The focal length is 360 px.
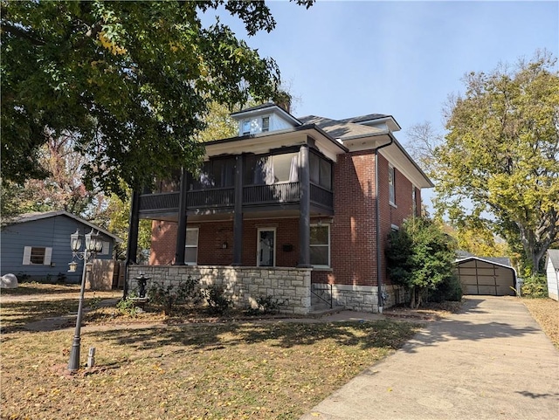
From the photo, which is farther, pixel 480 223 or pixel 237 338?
pixel 480 223

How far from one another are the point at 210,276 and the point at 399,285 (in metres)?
7.52

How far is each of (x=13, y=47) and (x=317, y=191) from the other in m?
9.45

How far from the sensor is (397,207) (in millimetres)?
16172

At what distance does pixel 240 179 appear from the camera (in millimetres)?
13562

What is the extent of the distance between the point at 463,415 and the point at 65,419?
449cm

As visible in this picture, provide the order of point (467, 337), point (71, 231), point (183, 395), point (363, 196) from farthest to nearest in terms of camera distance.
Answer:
point (71, 231) > point (363, 196) > point (467, 337) > point (183, 395)

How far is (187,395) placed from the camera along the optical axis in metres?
4.61

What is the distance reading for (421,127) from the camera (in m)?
30.2

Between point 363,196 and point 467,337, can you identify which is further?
point 363,196

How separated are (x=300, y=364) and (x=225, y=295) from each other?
725 centimetres

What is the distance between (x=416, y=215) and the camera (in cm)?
1959

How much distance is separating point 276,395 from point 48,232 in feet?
75.7

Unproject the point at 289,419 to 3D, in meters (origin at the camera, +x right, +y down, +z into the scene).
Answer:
(0.11, 2.31, 3.97)

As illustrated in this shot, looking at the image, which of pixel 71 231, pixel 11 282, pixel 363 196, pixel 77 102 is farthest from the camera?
pixel 71 231

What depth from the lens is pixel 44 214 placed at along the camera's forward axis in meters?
22.1

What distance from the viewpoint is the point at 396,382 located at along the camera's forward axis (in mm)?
5270

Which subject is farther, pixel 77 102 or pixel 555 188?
pixel 555 188

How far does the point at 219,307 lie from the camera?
1170 cm

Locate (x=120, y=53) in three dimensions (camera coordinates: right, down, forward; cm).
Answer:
(-230, -227, 522)

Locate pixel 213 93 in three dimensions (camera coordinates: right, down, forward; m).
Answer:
(-1.53, -2.70, 8.36)

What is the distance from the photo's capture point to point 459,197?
25.3m

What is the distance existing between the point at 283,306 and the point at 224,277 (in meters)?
2.69
